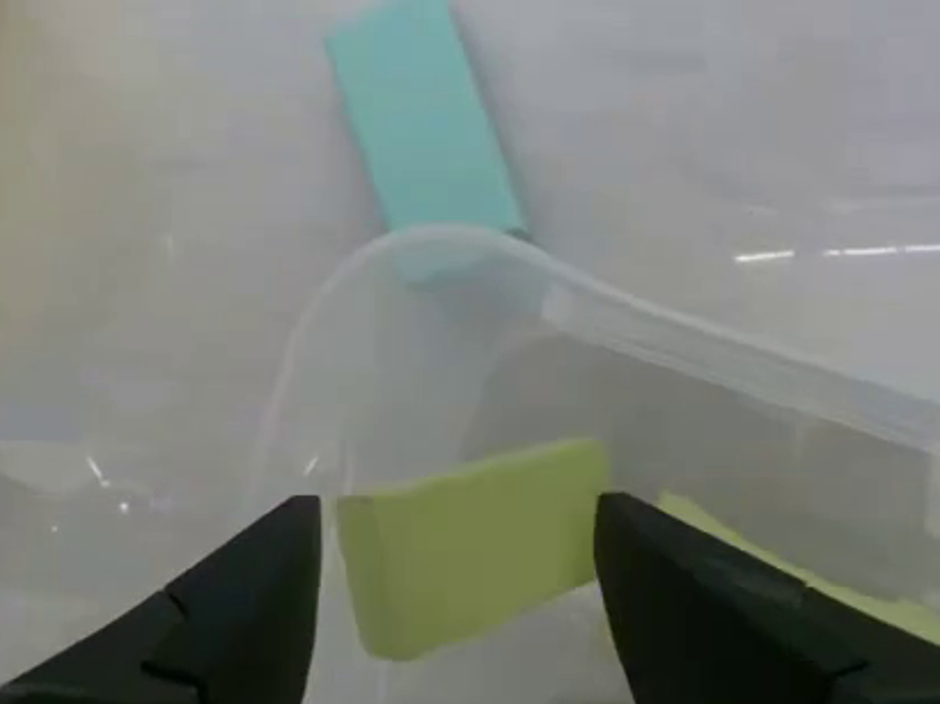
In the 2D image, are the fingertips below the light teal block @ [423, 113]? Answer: yes
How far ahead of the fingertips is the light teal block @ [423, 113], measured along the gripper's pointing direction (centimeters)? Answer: ~9.0 centimeters
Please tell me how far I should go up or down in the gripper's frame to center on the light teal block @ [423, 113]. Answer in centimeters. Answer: up: 5.9 centimeters
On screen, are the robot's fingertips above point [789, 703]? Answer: yes
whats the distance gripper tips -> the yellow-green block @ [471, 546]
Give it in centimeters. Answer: ~0.3 centimeters
